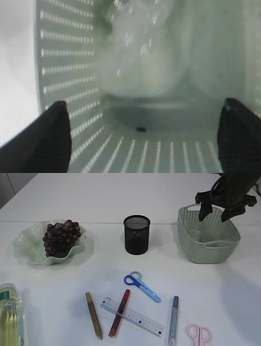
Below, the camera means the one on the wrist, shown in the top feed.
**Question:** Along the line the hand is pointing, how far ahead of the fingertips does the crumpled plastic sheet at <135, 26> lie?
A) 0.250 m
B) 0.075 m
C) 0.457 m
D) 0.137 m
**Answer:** D

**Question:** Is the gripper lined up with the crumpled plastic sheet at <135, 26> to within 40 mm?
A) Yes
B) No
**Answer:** A

